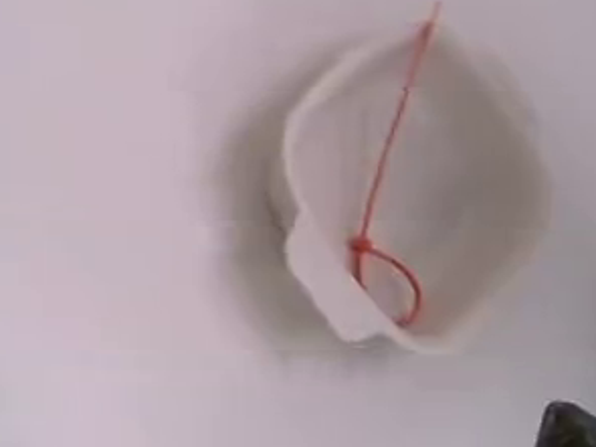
**the point at (x=168, y=108) or the point at (x=520, y=120) nearer to camera
A) the point at (x=520, y=120)
B) the point at (x=168, y=108)**
B)

**Which is closer to where the photo was taken from, the point at (x=142, y=154) or the point at (x=277, y=17)?
A) the point at (x=142, y=154)
B) the point at (x=277, y=17)**
A)

**Tell me which of the point at (x=192, y=85) and the point at (x=522, y=185) sits nearer to the lens.
A) the point at (x=192, y=85)
B) the point at (x=522, y=185)**
A)

**If I drew a straight line from the point at (x=354, y=215) to the point at (x=192, y=85), how long would it be?
A) 47 centimetres
B) 29 centimetres
C) 11 centimetres
D) 18 centimetres**
C)

**What distance separates the point at (x=354, y=215) from the camera?
A) 43 centimetres
B) 24 centimetres**
A)

**How long would a straight line from the point at (x=142, y=154) to the point at (x=277, y=17) be?
A) 28 centimetres
B) 14 centimetres**
B)

**What's the distance between the point at (x=522, y=185) and the point at (x=520, y=120)?
A) 4 centimetres
B) 7 centimetres**
A)

